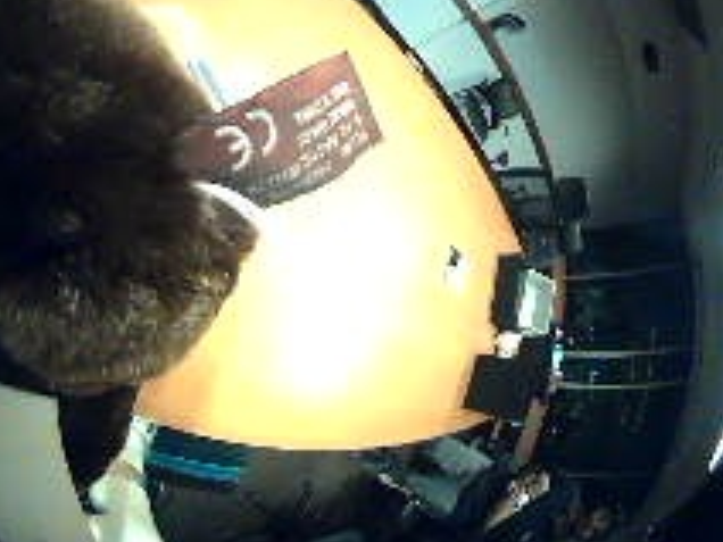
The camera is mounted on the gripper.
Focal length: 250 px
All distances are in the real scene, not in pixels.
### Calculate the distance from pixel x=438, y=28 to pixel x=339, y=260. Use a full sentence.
From pixel x=438, y=28 to pixel x=339, y=260 it is 267.0 centimeters.

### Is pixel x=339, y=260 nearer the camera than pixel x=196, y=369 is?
No.

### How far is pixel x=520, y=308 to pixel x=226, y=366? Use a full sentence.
Measured in 3D, the distance from pixel x=520, y=308 to pixel x=226, y=366 is 135.3 centimeters.

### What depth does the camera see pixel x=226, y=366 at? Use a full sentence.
The estimated depth of pixel x=226, y=366 from the camera is 45.1 centimeters.

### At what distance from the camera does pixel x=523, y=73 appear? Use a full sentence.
The z-distance from the camera to pixel x=523, y=73 is 184.9 centimeters.

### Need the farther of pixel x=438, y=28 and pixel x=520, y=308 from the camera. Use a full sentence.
Seen from the camera, of pixel x=438, y=28 and pixel x=520, y=308 the further one is pixel x=438, y=28.

